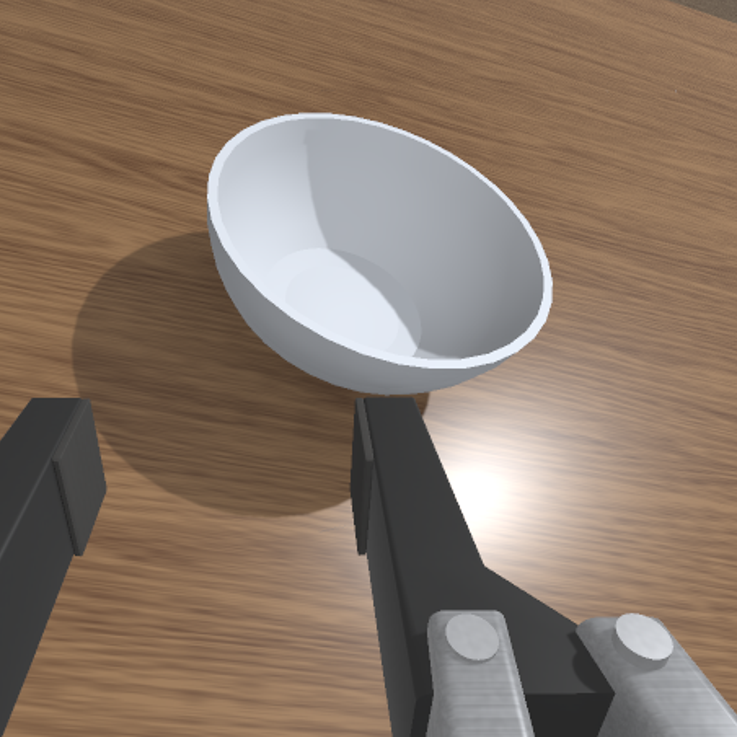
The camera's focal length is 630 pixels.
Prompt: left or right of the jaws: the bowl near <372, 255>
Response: Right, that's it.

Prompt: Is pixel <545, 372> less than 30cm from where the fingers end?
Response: Yes

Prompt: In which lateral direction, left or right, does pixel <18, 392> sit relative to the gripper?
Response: Looks like left.

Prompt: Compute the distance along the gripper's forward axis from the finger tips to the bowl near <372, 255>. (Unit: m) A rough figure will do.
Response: 0.16m in the pointing direction.

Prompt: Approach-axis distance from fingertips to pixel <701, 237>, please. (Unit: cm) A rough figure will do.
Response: I'd say 25cm.

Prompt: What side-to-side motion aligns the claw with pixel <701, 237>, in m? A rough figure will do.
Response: 0.24m to the right or so.

